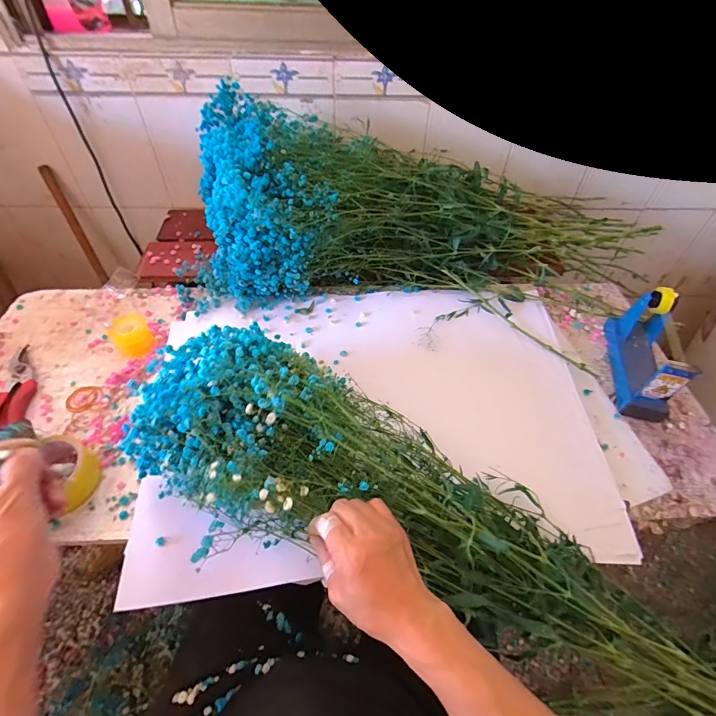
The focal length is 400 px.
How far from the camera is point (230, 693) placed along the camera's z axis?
17.52 inches

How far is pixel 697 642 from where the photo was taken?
0.953m

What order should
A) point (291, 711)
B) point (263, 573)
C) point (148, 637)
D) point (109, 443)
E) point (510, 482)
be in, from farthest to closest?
point (148, 637) → point (109, 443) → point (510, 482) → point (263, 573) → point (291, 711)

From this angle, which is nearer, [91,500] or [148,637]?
[91,500]

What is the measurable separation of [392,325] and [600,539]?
43.1 centimetres

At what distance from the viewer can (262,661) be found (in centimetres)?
46.5

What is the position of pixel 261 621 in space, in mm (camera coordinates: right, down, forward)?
(-123, 337, 510)

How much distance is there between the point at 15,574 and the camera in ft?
0.957

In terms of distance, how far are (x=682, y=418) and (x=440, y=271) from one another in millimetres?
474

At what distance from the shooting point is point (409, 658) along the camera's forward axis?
13.04 inches

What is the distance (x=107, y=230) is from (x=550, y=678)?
5.019 ft

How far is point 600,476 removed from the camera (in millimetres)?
551

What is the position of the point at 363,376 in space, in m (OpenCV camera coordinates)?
(0.008, 0.030, 0.648)

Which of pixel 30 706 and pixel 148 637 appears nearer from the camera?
pixel 30 706

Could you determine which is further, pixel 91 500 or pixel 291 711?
pixel 91 500

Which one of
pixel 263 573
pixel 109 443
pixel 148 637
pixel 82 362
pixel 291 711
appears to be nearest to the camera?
pixel 291 711

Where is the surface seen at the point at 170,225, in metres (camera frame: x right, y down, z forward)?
(-0.448, -0.316, 0.951)

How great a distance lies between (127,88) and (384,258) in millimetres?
639

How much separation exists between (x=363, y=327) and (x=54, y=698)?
3.320 feet

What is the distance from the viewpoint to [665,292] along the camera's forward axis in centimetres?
63.9

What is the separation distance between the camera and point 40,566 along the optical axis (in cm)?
31.2

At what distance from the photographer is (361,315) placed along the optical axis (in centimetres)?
73.4

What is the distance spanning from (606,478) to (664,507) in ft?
0.290
